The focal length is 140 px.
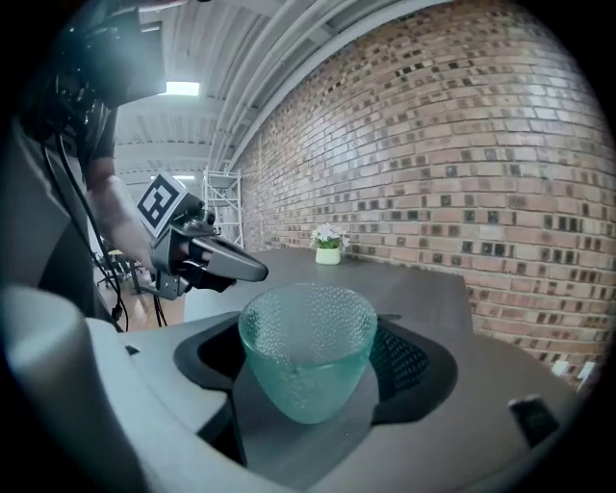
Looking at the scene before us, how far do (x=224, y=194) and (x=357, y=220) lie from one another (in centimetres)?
327.4

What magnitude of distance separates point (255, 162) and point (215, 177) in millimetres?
936

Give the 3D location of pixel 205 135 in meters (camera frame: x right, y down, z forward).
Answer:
(-2.166, -2.254, 2.238)

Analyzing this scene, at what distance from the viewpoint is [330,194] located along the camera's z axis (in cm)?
90.2

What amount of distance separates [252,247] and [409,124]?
88.18 inches

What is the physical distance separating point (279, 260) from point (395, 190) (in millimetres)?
705

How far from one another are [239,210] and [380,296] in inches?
101.24

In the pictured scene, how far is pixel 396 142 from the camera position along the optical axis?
1.793 ft

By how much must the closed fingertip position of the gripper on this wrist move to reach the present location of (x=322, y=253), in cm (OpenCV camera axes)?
(7.7, 0.2, 61.2)

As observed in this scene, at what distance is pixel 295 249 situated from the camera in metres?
1.14

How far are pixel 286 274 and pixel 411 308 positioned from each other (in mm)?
450

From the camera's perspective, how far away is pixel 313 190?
101.6 cm

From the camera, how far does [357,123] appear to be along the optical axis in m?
0.67

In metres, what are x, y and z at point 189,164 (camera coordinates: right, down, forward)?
(-3.555, -2.336, 3.267)

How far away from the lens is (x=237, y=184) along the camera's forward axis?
246.1cm

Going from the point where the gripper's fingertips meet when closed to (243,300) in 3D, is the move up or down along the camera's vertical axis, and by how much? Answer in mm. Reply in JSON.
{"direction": "down", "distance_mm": 112}

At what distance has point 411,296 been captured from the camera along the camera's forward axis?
1.151 ft

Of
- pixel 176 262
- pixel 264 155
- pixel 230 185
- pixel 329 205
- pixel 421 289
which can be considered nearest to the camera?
pixel 176 262

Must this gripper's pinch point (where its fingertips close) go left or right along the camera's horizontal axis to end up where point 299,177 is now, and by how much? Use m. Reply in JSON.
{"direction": "left", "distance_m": 0.066}

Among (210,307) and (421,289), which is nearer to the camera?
(210,307)

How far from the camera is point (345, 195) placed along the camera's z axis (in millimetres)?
820

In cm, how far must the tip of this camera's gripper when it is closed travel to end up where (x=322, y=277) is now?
45.1

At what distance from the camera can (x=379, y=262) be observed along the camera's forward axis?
0.70 meters

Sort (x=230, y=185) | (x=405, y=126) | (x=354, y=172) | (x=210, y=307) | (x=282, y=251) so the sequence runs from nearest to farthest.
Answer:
1. (x=210, y=307)
2. (x=405, y=126)
3. (x=354, y=172)
4. (x=282, y=251)
5. (x=230, y=185)

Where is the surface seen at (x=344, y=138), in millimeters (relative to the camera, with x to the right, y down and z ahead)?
(214, -634, 756)

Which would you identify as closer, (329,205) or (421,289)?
(421,289)

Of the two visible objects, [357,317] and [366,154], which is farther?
[366,154]
